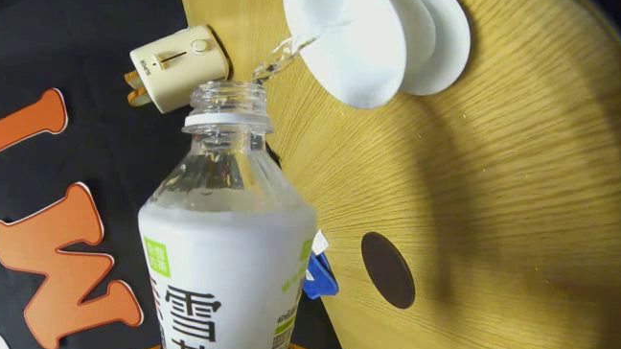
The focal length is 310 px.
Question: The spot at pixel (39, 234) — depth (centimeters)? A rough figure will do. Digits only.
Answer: 46

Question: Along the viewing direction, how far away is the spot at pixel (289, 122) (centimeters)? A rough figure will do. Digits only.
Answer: 42

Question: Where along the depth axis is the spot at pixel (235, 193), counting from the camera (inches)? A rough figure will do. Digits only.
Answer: 3

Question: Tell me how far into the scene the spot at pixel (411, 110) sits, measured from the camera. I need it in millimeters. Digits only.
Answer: 201

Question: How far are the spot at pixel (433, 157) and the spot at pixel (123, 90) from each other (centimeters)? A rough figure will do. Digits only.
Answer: 64

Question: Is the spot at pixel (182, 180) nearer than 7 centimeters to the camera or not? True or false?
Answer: False

